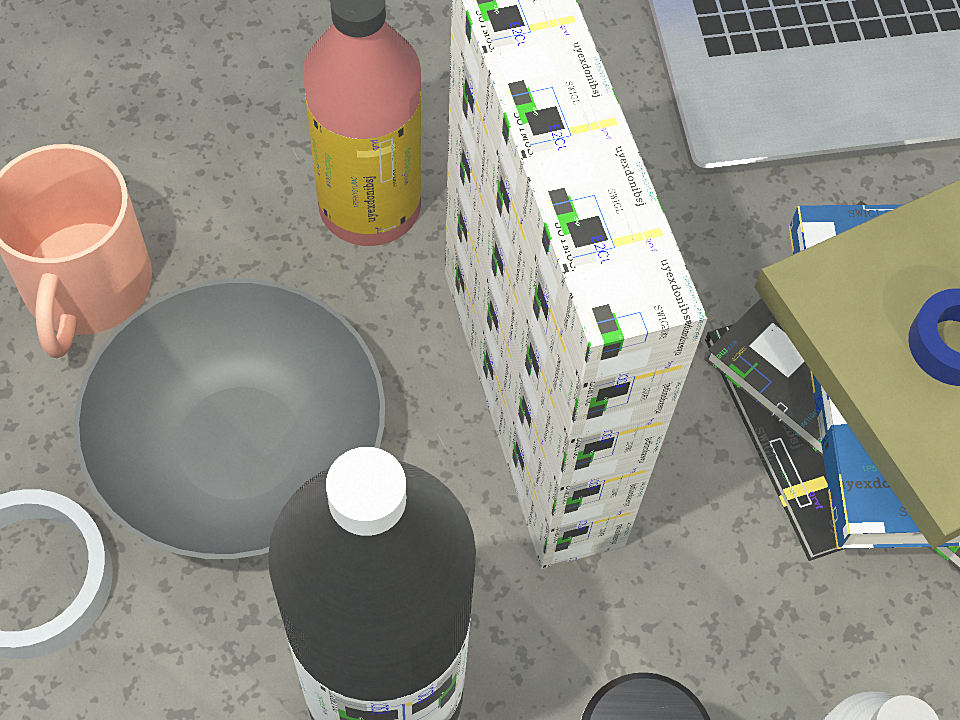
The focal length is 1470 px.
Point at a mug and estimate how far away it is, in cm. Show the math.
Location: (64, 222)
Opposite edges: (8, 270), (134, 213)
Span in pixels = √((134 − 8)² + (270 − 213)²) = 138 px
True span ≈ 8.1 cm
Depth = focal length × true span / span in pixels = 1470 × 8.1 / 138 = 86.3 cm
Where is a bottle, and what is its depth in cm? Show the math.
Location: (365, 125)
Opposite edges: (308, 122), (420, 122)
Span in pixels = 420 − 308 = 112 px
True span ≈ 6.6 cm
Depth = focal length × true span / span in pixels = 1470 × 6.6 / 112 = 86.6 cm
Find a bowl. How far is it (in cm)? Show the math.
Location: (222, 412)
Opposite edges: (111, 515), (333, 309)
Span in pixels = √((333 − 111)² + (515 − 309)²) = 303 px
True span ≈ 17.8 cm
Depth = focal length × true span / span in pixels = 1470 × 17.8 / 303 = 86.4 cm
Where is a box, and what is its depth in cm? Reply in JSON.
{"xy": [561, 272], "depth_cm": 63.0}
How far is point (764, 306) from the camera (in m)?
0.922
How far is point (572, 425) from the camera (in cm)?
68.3
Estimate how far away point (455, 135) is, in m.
0.796
